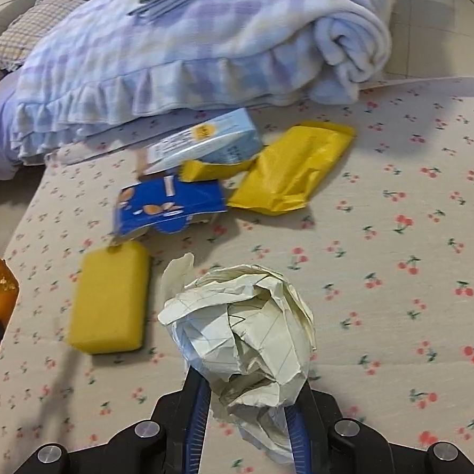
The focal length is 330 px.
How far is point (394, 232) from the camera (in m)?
0.226
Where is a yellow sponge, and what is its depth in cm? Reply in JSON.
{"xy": [110, 307], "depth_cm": 23.1}
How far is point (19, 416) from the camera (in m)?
0.243
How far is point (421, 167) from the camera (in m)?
0.245
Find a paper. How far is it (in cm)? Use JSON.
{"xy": [240, 323], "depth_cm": 10.1}
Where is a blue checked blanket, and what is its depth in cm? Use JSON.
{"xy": [296, 30], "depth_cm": 20.5}
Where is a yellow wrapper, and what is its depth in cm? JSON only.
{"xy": [293, 165], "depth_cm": 26.0}
